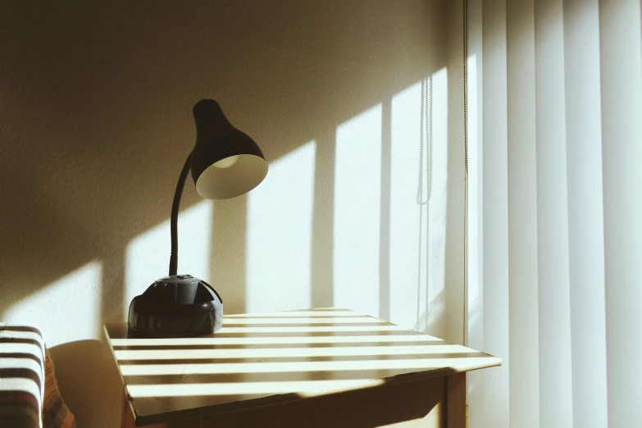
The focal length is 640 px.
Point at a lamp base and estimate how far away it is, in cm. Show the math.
Location: (176, 308)
Edge pixels: (129, 314), (222, 303)
Apparent span = sqrt((222 - 129)^2 + (314 - 303)^2) = 94 px
Actual span ≈ 16.0 cm
Distance from the camera = focal length * actual span / apparent span = 640 * 16.0 / 94 = 108.9 cm
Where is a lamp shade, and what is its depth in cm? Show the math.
Location: (223, 156)
Edge pixels: (201, 100), (239, 195)
Apparent span = sqrt((239 - 201)^2 + (195 - 100)^2) = 102 px
Actual span ≈ 17.6 cm
Distance from the camera = focal length * actual span / apparent span = 640 * 17.6 / 102 = 110.4 cm
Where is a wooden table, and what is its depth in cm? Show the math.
Location: (295, 374)
Edge pixels: (121, 374), (498, 364)
Apparent span = sqrt((498 - 121)^2 + (374 - 364)^2) = 377 px
Actual span ≈ 57.0 cm
Distance from the camera = focal length * actual span / apparent span = 640 * 57.0 / 377 = 96.8 cm
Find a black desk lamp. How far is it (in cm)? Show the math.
Location: (212, 179)
Edge pixels: (166, 335), (229, 122)
Apparent span = sqrt((229 - 166)^2 + (335 - 122)^2) = 222 px
Actual span ≈ 38.2 cm
Distance from the camera = focal length * actual span / apparent span = 640 * 38.2 / 222 = 110.1 cm
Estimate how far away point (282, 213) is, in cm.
145.4
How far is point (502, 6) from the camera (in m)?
1.520
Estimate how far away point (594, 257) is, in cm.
126.5
